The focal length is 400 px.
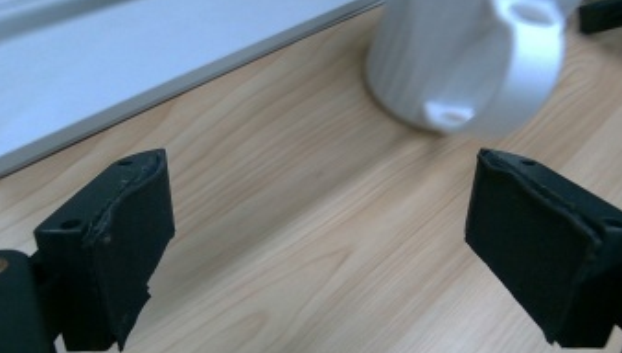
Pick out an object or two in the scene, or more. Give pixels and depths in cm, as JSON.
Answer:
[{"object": "mug", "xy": [464, 45], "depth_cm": 18.2}]

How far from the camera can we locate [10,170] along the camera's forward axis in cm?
17.5

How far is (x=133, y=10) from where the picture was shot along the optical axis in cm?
23.1

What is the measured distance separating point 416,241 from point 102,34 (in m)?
0.201

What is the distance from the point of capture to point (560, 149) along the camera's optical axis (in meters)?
0.254

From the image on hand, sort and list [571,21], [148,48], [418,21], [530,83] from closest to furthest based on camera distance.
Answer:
[530,83] → [418,21] → [148,48] → [571,21]

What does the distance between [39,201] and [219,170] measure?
81mm

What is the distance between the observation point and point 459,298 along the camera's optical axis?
0.184m

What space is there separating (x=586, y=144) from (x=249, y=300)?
23.5 cm

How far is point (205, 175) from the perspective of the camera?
195mm

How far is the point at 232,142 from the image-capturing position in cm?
20.9

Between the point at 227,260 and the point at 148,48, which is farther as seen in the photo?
the point at 148,48

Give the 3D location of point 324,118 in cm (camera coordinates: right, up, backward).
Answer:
(0.8, 3.3, -23.1)

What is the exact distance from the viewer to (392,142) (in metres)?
0.230

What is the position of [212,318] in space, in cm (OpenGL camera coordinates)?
(-4.0, -5.8, -15.9)

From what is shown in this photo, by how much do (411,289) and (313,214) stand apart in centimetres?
5.7

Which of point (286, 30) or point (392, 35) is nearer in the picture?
point (392, 35)

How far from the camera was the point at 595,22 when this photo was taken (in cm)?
32.5
